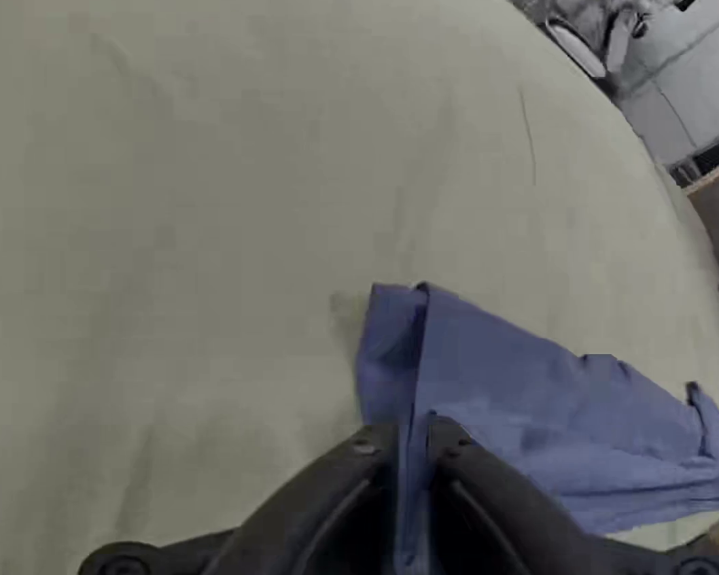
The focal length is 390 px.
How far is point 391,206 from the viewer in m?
0.23

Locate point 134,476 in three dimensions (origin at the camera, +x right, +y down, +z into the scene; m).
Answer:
(-0.079, 0.065, 0.111)

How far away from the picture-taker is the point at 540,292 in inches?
10.72

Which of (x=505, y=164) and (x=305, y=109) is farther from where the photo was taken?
(x=505, y=164)

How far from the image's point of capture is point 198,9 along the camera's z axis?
20.8 centimetres

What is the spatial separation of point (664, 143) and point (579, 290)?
3.10m

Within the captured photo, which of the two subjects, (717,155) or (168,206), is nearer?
(168,206)

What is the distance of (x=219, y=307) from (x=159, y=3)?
0.704ft

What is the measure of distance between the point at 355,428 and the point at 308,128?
0.17 m

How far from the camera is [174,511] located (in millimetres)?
113

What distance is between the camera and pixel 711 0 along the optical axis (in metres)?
1.72

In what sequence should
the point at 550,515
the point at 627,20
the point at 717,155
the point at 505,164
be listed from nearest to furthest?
the point at 550,515 → the point at 505,164 → the point at 627,20 → the point at 717,155

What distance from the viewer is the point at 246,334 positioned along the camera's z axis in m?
0.15

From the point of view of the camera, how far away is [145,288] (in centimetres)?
13.8

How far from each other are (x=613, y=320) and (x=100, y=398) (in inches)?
15.80

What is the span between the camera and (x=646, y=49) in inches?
95.56

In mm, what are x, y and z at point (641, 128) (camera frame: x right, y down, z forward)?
(2332, -1305, 2440)

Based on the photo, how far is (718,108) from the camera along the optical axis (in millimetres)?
1775

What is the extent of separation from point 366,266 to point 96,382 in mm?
134

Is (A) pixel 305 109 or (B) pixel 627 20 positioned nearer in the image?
(A) pixel 305 109

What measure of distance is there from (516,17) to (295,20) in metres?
0.73

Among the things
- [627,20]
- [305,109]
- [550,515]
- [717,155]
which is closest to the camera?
[550,515]

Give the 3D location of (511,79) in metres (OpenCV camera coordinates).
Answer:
(0.202, -0.283, 0.446)
